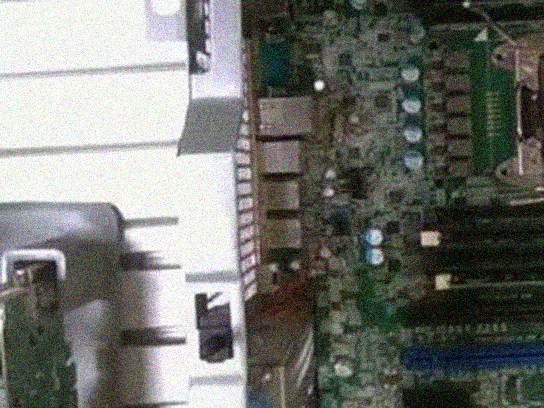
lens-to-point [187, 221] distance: 212 millimeters
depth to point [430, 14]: 342 millimeters
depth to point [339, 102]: 353 millimeters
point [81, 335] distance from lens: 394 millimeters
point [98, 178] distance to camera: 394 millimeters
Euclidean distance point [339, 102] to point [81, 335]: 178 millimeters
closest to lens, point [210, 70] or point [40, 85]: point [210, 70]
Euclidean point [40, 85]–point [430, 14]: 203 millimeters
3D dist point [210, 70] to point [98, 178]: 185 millimeters
